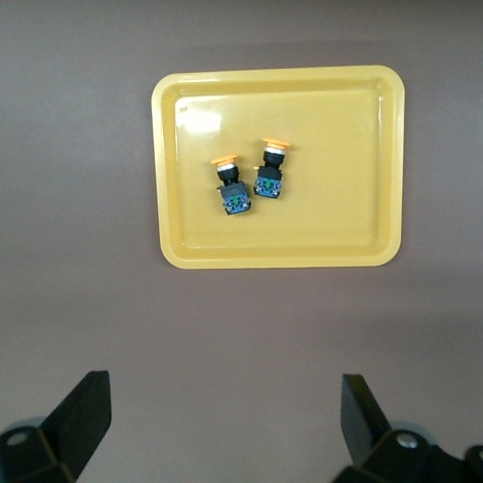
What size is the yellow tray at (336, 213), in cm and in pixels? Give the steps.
Actual size ≈ 33.6 cm
Edges: (156, 169), (402, 165)
Size in the image = √((402 - 156)² + (169 - 165)²) = 246 px
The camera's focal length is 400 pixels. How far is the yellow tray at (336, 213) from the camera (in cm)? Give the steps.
Distance from the camera = focal length · actual size / size in the image = 400 · 33.6 / 246 = 54.6 cm
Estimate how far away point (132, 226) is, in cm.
58.8
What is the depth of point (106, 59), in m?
0.553
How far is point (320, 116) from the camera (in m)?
0.549
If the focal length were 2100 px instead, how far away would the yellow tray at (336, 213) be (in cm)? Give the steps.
Distance from the camera = focal length · actual size / size in the image = 2100 · 33.6 / 246 = 286.8 cm
